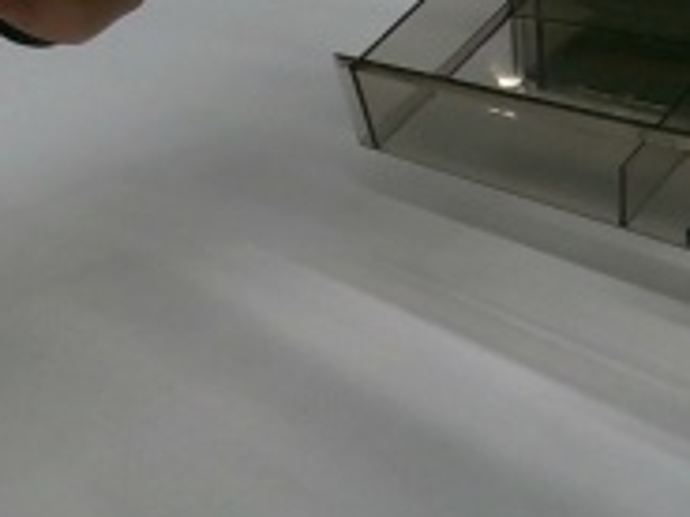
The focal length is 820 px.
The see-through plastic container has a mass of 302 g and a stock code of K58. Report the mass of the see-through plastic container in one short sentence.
The see-through plastic container has a mass of 302 g.
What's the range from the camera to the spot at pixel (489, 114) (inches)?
7.8 inches
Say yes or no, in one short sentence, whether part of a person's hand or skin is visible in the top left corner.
Yes, a bit of skin is visible in the top left corner.
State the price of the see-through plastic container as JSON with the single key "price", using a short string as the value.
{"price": "can't tell from the photo"}
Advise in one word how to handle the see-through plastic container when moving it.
Gently
